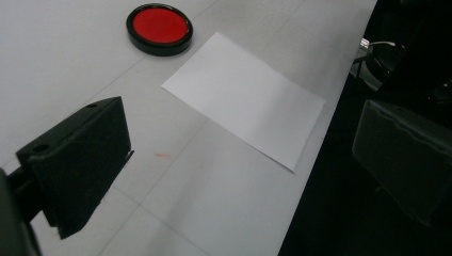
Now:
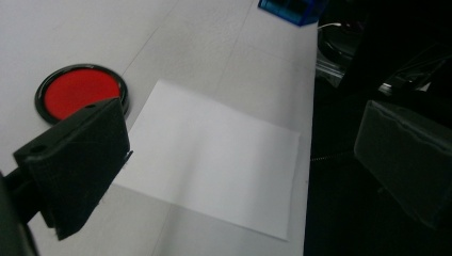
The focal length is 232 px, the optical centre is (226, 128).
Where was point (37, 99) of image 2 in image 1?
[129, 19]
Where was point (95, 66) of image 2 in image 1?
[174, 9]
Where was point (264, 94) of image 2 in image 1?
[302, 65]
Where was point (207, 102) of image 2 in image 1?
[252, 58]
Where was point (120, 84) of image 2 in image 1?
[188, 27]
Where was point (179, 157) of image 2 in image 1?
[221, 89]
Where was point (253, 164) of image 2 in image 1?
[279, 111]
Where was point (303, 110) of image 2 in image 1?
[333, 86]
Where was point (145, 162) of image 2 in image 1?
[194, 85]
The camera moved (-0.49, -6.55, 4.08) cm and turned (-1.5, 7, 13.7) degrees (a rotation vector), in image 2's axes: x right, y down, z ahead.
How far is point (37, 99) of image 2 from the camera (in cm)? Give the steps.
Match in image 1: (129, 19)
Lens distortion: small
Without the rotation = (129, 19) rotated by (1.5, -7, -13.7) degrees = (66, 36)
Shift in y = 36 - 99 = -63 px
Pixels from centre = 36 - 128 = -92 px
Depth = (focal length * move down - pixels from centre * move ahead) / shift = (232 * (-6.55) - (-92) * 4.08) / (-63) = (-1519.6 - (-375.36)) / (-63) = -1144.24 / (-63) = 18.2 cm
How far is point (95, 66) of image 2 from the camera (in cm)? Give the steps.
Match in image 1: (174, 9)
Lens distortion: small
Without the rotation = (174, 9) rotated by (1.5, -7, -13.7) degrees = (113, 16)
Shift in y = 16 - 66 = -50 px
Pixels from centre = 16 - 128 = -112 px
Depth = (focal length * move down - pixels from centre * move ahead) / shift = (232 * (-6.55) - (-112) * 4.08) / (-50) = (-1519.6 - (-456.96)) / (-50) = -1062.64 / (-50) = 21.3 cm
